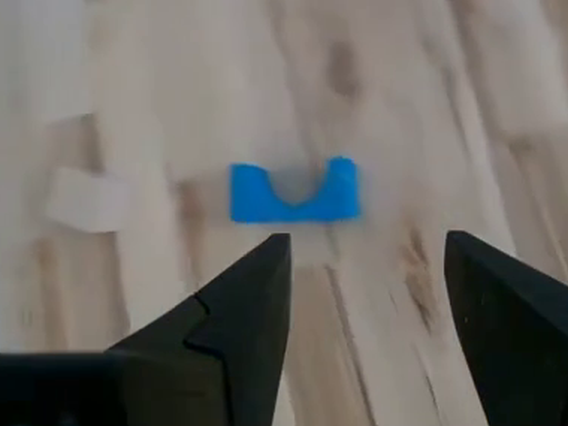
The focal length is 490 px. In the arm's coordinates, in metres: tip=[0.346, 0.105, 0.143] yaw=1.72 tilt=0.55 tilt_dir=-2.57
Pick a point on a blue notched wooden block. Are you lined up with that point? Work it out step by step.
Blue notched wooden block: at (295, 213)
Going straight down, the gripper lands at: (418, 242)
Gap right in the image ~ -0.064 m
Gap up in the image ~ 0.016 m
Image right, in the arm's axes = (cos(yaw), sin(yaw)) = (cos(1.72), sin(1.72)) = (-0.149, 0.989)
Image up, in the arm's axes = (-sin(yaw), cos(yaw)) = (-0.989, -0.149)
Move = gap right * image right + gap up * image up = -0.064 * (-0.149, 0.989) + 0.016 * (-0.989, -0.149) = (-0.006, -0.066) m
Goal = tip + move = (0.346, 0.105) + (-0.006, -0.066) = (0.340, 0.039) m
Length of the move = sqrt((-0.006)**2 + (-0.066)**2) = 0.066 m
Lined up (within 0.02 m)? 0.066 >= 0.02, so no
